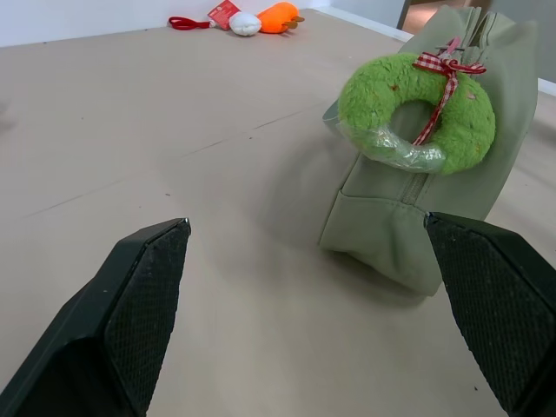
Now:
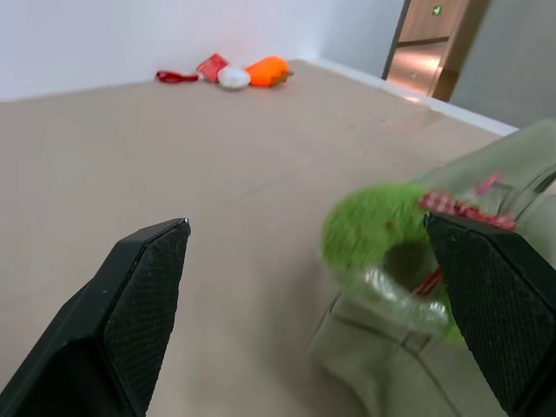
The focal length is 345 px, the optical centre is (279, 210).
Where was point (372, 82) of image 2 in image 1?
[386, 30]
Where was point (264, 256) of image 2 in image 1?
[272, 177]
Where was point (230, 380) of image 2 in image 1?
[241, 268]
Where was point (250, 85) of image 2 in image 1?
[261, 32]
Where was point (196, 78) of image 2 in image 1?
[208, 25]
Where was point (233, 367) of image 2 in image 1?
[243, 259]
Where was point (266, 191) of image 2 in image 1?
[275, 124]
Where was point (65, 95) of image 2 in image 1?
[81, 40]
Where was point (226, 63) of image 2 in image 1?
[236, 10]
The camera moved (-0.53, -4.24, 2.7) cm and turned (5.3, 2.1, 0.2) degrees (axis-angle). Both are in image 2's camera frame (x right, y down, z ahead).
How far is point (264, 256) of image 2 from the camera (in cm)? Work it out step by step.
In image 1: (272, 177)
Lens distortion: small
Without the rotation = (272, 177) rotated by (-5.3, -2.1, -0.2) degrees = (259, 209)
Disparity in y = 209 − 256 = -47 px
Pixels from centre = 209 − 210 = -1 px
Depth = (focal length × move down − pixels from centre × move ahead) ÷ disparity = (345 × (-4.24) − (-1) × 2.7) ÷ (-47) = (-1462.8 − (-2.7)) ÷ (-47) = -1460.1 ÷ (-47) = 31.1 cm
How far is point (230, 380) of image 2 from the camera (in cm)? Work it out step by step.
In image 1: (241, 268)
Lens distortion: small
Without the rotation = (241, 268) rotated by (-5.3, -2.1, -0.2) degrees = (227, 302)
Disparity in y = 302 − 380 = -78 px
Pixels from centre = 302 − 210 = 92 px
Depth = (focal length × move down − pixels from centre × move ahead) ÷ disparity = (345 × (-4.24) − 92 × 2.7) ÷ (-78) = (-1462.8 − 248.4) ÷ (-78) = -1711.2 ÷ (-78) = 21.9 cm
